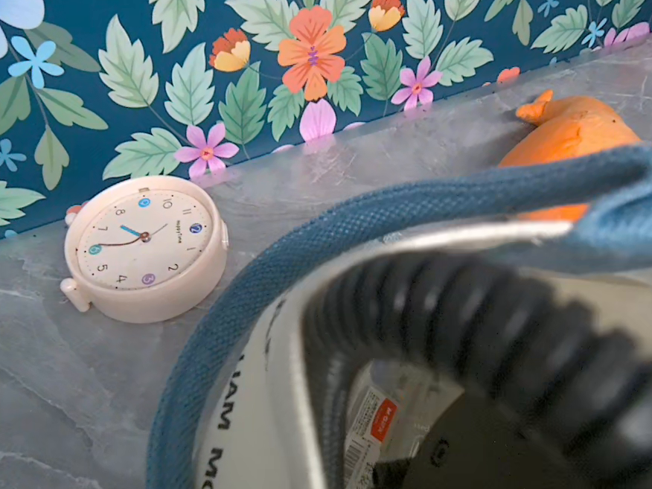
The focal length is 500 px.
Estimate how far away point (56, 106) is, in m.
0.420
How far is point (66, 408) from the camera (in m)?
0.368
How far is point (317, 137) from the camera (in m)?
0.549
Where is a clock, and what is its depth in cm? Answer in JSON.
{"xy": [145, 243], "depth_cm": 41.2}
